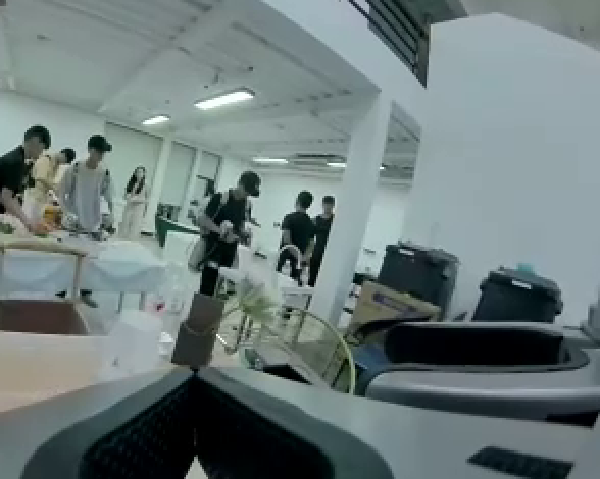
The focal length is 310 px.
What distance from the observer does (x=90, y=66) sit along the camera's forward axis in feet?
9.680

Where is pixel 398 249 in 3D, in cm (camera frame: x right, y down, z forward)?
(83.3, 8.8, 270.4)

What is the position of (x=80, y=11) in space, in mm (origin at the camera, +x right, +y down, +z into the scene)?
(-1800, -2105, 1851)

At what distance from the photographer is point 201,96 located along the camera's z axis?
3962mm

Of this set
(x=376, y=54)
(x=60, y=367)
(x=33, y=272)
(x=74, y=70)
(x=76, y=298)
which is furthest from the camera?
(x=74, y=70)

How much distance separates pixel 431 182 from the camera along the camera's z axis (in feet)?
10.704

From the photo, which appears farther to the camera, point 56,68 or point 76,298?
point 56,68

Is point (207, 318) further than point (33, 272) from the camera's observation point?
No

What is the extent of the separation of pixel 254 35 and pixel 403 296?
2.497 metres

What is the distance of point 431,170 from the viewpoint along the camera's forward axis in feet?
10.761

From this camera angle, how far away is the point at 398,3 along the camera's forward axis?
3073 millimetres

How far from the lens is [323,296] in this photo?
2864mm

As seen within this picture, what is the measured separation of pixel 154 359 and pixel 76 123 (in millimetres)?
5169

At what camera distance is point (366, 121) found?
2.868 meters

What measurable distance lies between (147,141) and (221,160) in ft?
4.343

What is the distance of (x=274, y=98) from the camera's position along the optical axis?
394.4 cm

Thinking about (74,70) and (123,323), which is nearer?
(123,323)

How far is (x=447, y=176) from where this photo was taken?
314.7 cm

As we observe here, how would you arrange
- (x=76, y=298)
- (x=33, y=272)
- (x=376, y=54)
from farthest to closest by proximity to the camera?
1. (x=376, y=54)
2. (x=33, y=272)
3. (x=76, y=298)

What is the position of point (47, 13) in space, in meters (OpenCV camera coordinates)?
(-2.160, -2.171, 1.770)

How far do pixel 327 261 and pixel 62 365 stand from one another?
254.6 centimetres

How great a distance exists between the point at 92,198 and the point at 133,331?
217.0cm

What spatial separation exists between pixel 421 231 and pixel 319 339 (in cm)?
147.2
